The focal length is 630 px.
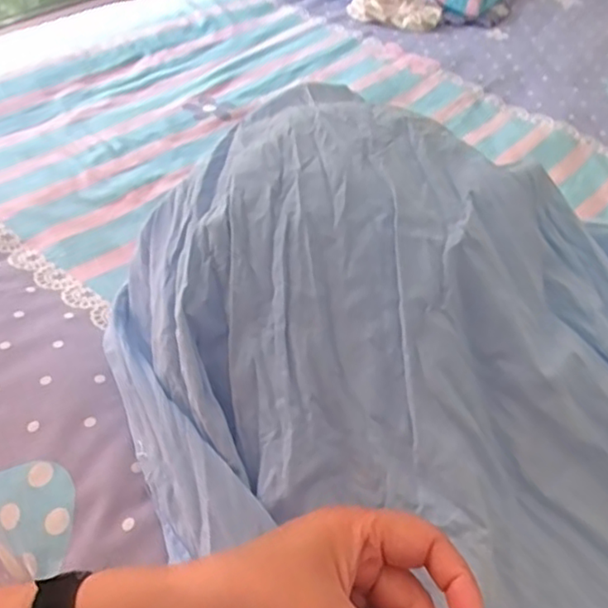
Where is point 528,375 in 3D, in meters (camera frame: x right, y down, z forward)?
(0.123, 0.040, 0.353)

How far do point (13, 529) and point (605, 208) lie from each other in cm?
69.3

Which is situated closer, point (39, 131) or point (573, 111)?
point (39, 131)

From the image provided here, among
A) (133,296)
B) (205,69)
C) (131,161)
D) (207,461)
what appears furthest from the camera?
(205,69)

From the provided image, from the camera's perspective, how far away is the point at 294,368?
1.183 feet

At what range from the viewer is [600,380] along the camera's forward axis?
13.90 inches

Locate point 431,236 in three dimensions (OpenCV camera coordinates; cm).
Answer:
(7.1, -3.7, 36.2)

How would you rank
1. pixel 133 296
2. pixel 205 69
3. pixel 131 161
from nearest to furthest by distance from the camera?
pixel 133 296, pixel 131 161, pixel 205 69

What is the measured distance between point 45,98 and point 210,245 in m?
0.540

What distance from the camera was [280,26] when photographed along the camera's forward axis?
40.12 inches

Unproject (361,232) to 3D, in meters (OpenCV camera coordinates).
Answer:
(0.032, -0.040, 0.368)

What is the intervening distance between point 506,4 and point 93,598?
1199 mm

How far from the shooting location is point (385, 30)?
1.051 metres

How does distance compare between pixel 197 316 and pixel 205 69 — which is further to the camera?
pixel 205 69

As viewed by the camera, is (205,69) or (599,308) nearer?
(599,308)

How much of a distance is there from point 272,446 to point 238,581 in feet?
0.345

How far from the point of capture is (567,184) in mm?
769

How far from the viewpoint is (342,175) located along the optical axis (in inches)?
15.03

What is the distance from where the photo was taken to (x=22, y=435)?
41.2cm

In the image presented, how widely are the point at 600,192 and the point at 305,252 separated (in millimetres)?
547

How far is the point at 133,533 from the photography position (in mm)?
374

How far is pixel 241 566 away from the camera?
26.6 cm

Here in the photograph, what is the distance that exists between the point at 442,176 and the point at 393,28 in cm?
76.6
